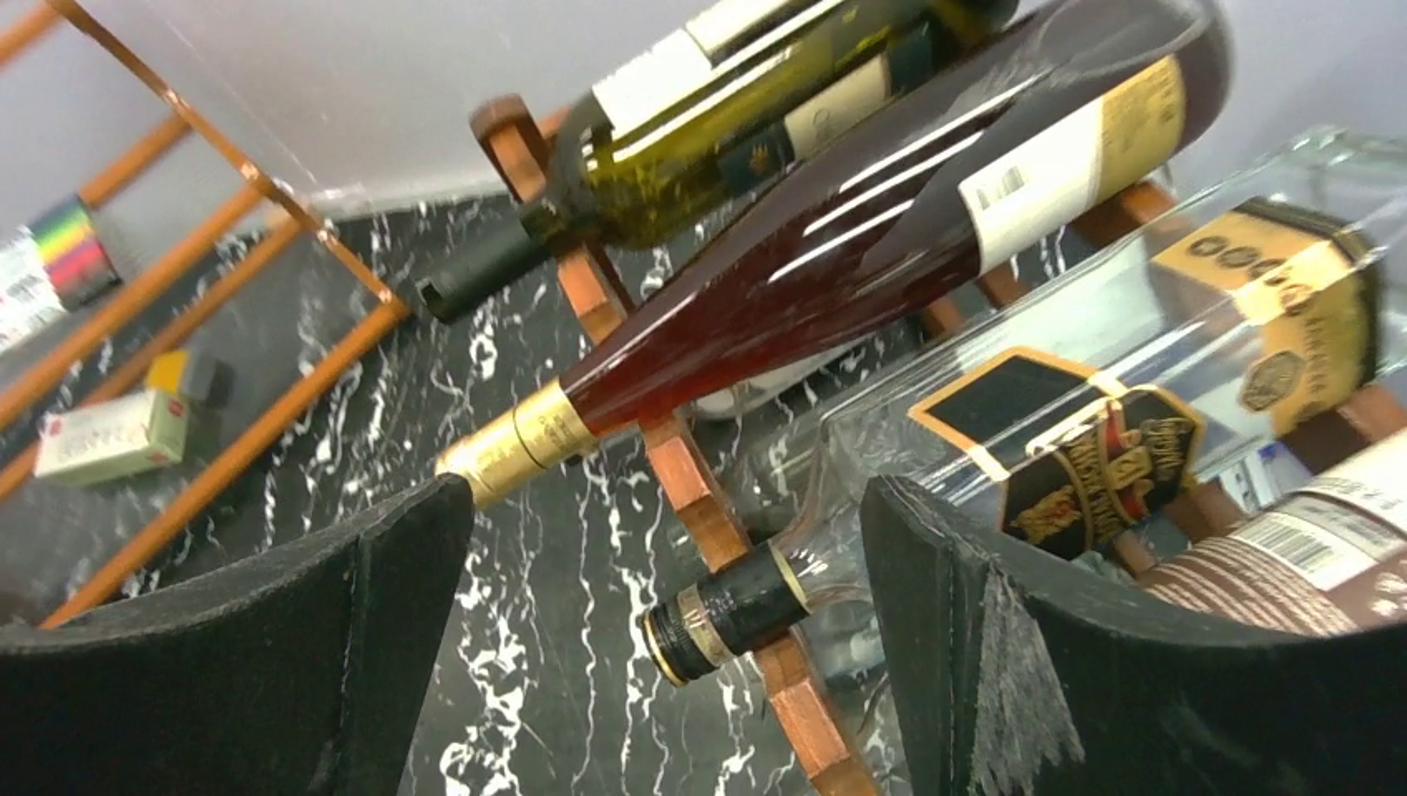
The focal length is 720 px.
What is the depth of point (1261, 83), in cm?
46.9
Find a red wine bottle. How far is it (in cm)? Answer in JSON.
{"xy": [1037, 128], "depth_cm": 23.9}
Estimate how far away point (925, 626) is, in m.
0.11
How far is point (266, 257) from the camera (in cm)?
68.6
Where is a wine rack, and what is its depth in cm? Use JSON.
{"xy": [105, 183], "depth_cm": 55.8}
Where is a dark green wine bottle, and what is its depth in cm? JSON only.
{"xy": [764, 78], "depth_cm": 28.8}
